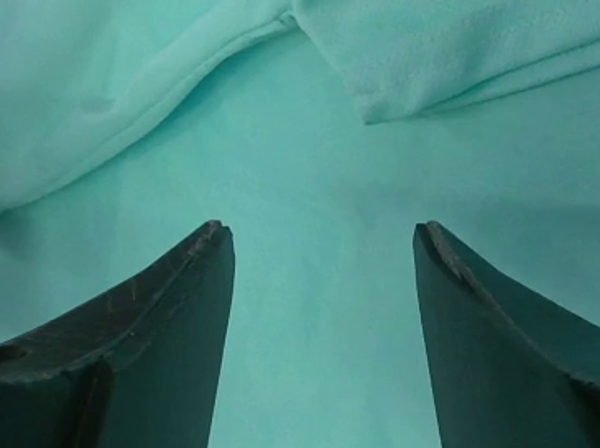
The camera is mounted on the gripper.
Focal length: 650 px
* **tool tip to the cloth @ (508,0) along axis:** 2.4 in
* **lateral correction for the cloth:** right
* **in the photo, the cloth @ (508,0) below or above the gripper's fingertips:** above
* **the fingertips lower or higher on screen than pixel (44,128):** lower
